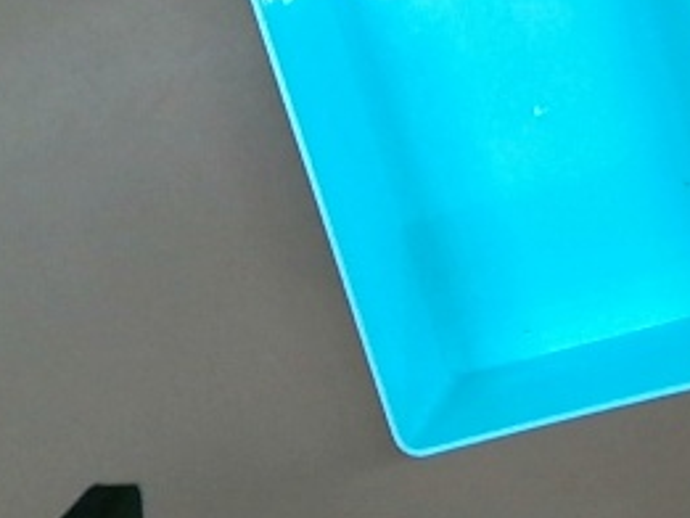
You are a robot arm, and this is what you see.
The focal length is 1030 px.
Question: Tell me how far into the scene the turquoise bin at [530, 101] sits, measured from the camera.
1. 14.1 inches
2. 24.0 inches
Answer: 2

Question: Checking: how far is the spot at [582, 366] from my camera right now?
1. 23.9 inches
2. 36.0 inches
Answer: 1

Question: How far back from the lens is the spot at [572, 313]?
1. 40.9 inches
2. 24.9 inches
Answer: 2

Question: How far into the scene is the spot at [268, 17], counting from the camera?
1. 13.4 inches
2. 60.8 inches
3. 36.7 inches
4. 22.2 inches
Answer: 4

